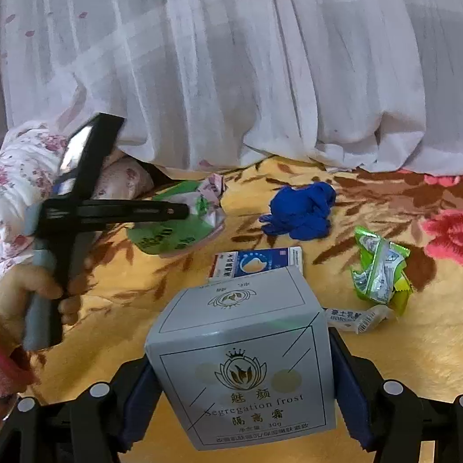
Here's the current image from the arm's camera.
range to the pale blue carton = 89 millimetres.
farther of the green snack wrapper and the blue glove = The blue glove.
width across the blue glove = 90 millimetres.
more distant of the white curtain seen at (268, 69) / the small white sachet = The white curtain.
